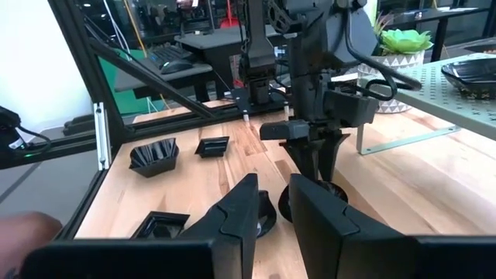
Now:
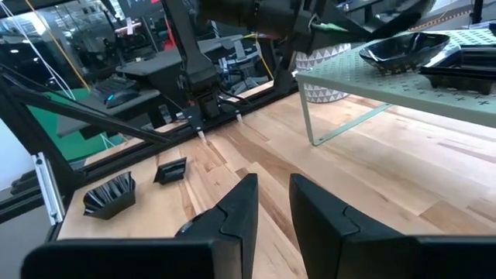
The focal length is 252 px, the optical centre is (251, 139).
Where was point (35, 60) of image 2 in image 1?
[102, 16]
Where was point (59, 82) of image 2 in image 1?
[120, 40]
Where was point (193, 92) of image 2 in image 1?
[248, 75]
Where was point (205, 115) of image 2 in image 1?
[254, 100]
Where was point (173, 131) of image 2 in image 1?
[220, 108]
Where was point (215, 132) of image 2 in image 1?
[259, 119]
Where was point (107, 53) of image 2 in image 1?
[165, 20]
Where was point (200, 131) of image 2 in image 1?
[245, 114]
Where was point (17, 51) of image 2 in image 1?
[89, 5]
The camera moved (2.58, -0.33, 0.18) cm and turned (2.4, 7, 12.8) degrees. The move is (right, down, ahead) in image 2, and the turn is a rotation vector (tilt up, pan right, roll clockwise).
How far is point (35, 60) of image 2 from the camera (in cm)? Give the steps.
In image 1: (102, 16)
Lens distortion: small
With the camera's turn undone = (102, 16) rotated by (-2.4, -7, -12.8) degrees = (35, 60)
Disparity in x = 35 - 35 = 0 px, too small to triangulate
Estimated depth: about 262.6 cm
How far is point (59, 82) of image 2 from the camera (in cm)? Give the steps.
In image 1: (120, 40)
Lens distortion: small
With the camera's turn undone = (120, 40) rotated by (-2.4, -7, -12.8) degrees = (61, 81)
Disparity in x = 61 - 59 = 2 px, too small to triangulate
Estimated depth: about 274.6 cm
